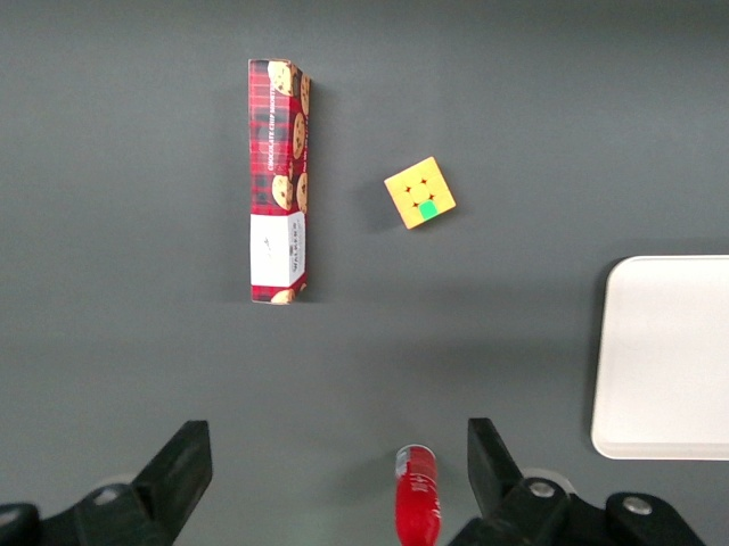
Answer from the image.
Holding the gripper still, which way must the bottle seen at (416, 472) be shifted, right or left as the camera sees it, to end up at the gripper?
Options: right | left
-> left
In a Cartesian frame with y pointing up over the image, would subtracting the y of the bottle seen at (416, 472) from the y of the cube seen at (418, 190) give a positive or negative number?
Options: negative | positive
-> positive
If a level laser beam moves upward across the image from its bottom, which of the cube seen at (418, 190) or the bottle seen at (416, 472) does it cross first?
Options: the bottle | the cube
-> the bottle
